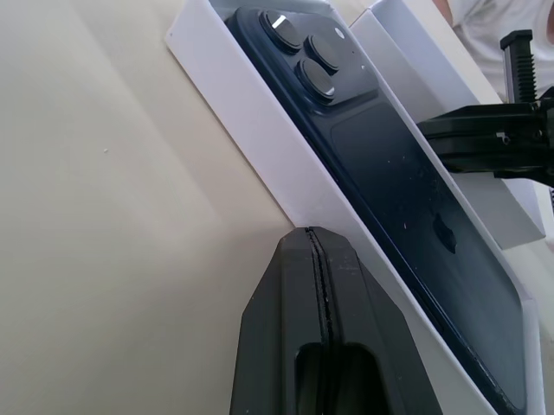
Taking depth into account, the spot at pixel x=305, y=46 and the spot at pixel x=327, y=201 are 0.05 m apart.
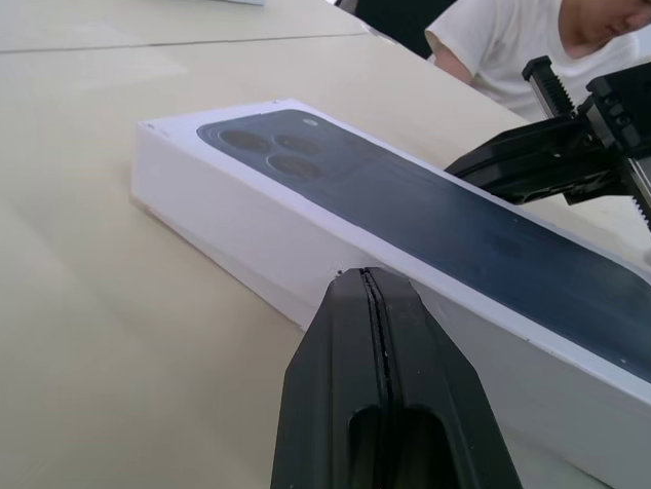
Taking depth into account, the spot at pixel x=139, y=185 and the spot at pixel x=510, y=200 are 0.17 m apart.
